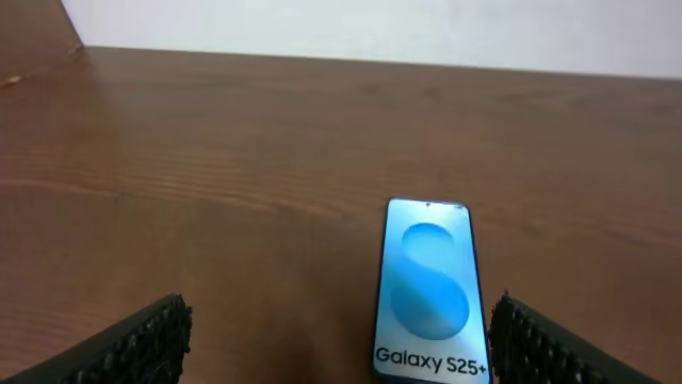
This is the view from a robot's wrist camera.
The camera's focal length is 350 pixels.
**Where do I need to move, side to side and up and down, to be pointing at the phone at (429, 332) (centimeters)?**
5.8cm right and 11.1cm down.

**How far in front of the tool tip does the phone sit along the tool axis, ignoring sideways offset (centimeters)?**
About 9.4cm.

